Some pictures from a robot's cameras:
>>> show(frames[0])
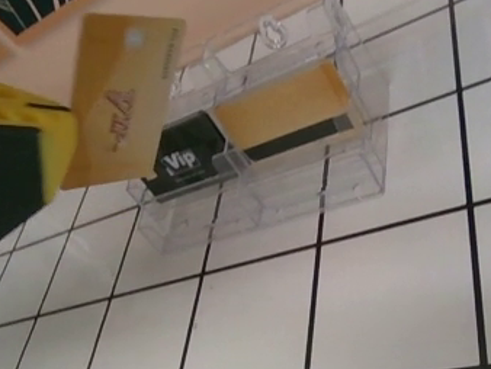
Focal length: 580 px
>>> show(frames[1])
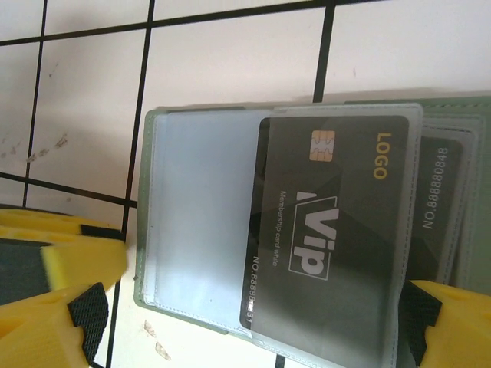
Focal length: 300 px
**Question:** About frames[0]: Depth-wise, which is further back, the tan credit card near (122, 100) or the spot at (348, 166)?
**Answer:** The spot at (348, 166).

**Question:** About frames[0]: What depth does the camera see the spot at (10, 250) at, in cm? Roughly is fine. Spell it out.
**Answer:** Sixty-five centimetres.

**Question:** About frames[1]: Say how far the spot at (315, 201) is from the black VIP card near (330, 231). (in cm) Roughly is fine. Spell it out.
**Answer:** One centimetre.

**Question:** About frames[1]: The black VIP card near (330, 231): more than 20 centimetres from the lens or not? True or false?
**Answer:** False.

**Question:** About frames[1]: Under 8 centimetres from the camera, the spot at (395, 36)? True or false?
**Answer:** False.

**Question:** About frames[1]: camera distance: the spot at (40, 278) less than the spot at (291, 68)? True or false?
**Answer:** True.

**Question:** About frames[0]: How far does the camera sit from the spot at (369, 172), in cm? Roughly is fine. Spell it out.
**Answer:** Thirty-nine centimetres.

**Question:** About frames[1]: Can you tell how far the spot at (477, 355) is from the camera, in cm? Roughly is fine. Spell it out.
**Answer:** Six centimetres.

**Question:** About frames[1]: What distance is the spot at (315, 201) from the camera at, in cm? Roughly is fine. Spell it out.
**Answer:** Eleven centimetres.

